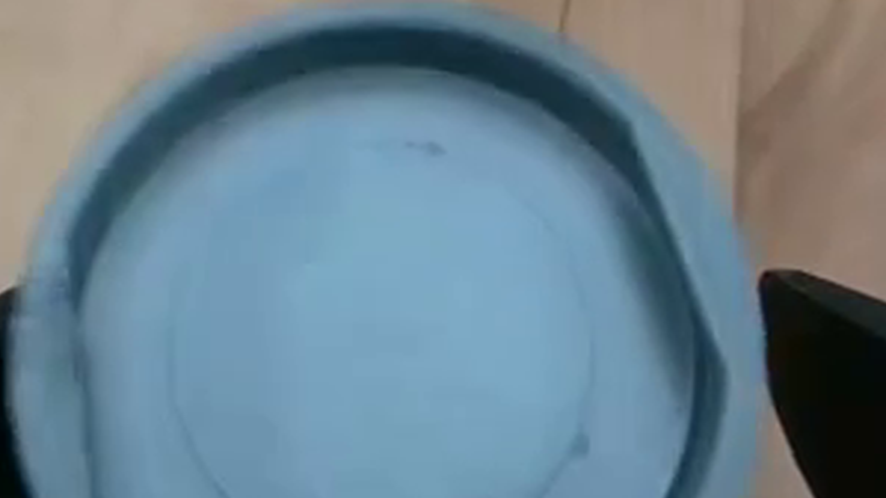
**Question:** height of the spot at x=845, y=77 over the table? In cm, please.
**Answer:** 0.0

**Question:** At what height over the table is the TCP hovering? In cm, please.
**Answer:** 3.2

